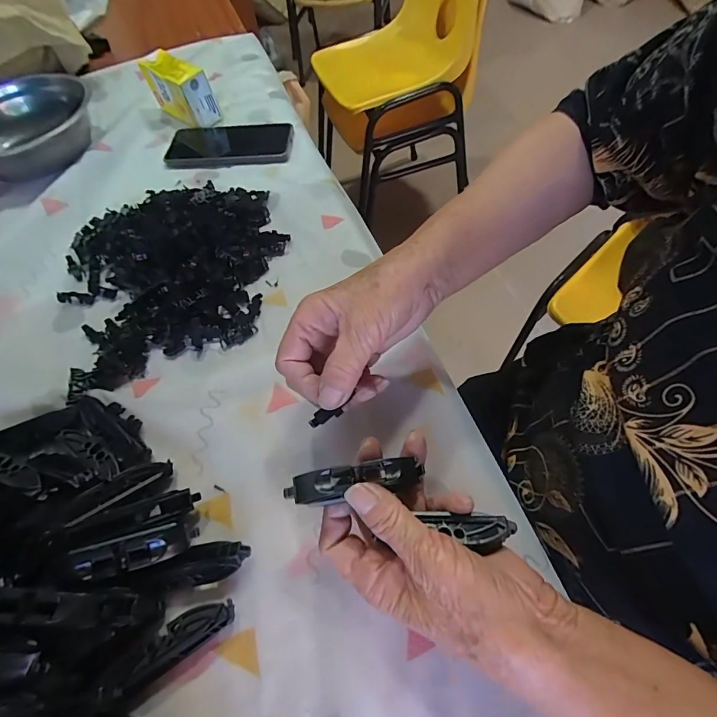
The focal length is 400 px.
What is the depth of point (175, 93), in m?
0.549
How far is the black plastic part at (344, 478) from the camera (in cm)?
23.5
